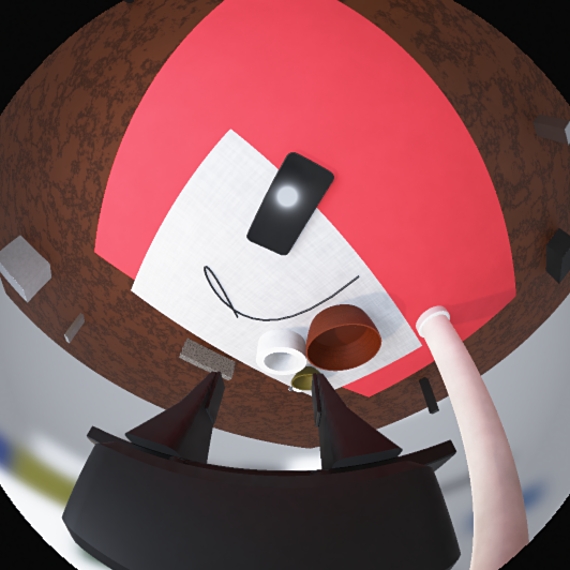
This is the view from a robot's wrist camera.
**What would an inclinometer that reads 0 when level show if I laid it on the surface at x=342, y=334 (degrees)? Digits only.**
0

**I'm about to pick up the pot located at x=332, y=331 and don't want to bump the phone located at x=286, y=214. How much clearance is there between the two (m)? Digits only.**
0.134

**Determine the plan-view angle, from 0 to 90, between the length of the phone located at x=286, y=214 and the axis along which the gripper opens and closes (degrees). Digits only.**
62

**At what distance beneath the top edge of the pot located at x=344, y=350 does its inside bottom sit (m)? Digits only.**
0.059

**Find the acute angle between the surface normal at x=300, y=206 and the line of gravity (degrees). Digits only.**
0

